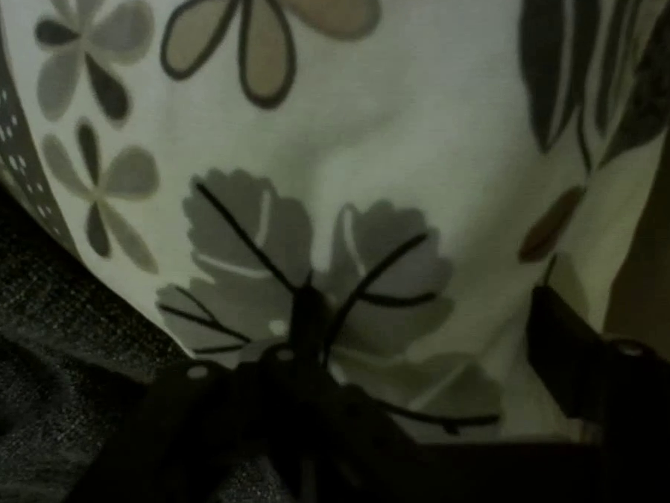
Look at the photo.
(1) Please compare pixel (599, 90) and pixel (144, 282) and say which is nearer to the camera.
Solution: pixel (599, 90)
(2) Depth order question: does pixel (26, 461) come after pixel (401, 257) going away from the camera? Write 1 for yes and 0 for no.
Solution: 1
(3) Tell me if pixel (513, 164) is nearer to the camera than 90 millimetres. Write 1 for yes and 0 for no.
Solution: 0
